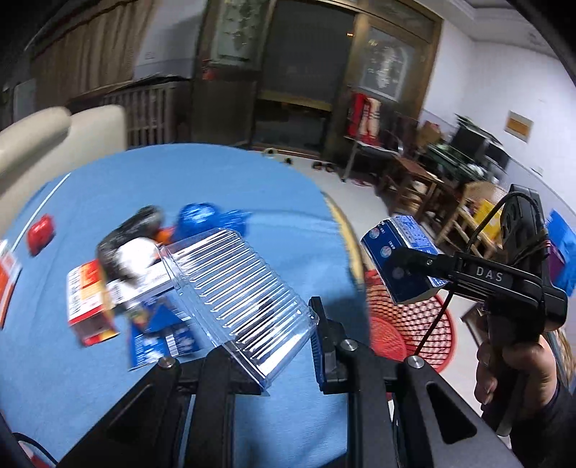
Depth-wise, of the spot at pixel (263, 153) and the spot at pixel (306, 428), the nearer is the spot at pixel (306, 428).
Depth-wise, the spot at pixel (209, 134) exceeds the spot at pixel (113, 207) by 147.9 cm.
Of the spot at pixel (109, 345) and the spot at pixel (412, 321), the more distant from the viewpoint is the spot at pixel (412, 321).
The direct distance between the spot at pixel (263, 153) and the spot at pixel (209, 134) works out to 77.2 cm.
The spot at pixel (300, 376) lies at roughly 19.6 cm from the camera.
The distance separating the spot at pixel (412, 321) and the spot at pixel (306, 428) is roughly 39.7 cm.
